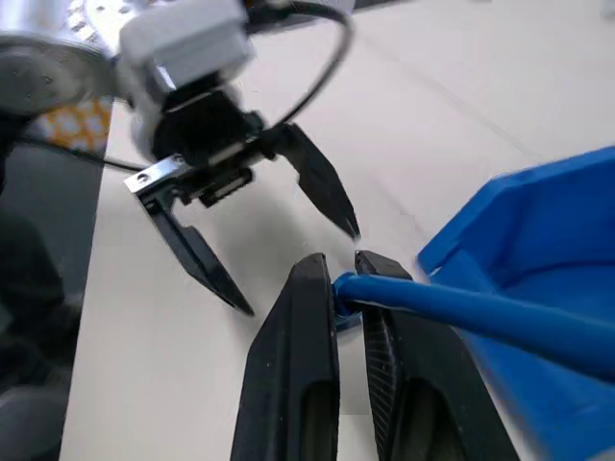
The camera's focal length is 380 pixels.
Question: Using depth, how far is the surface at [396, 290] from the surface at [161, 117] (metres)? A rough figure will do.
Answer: about 0.14 m

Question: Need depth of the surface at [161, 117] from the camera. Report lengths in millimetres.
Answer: about 165 mm

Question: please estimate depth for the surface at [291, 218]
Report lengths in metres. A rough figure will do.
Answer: about 0.30 m

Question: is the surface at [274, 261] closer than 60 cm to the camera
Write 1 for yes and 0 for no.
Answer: 1

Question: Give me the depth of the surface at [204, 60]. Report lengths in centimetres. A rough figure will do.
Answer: about 13 cm

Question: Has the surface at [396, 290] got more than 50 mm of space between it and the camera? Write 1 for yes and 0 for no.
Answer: 1

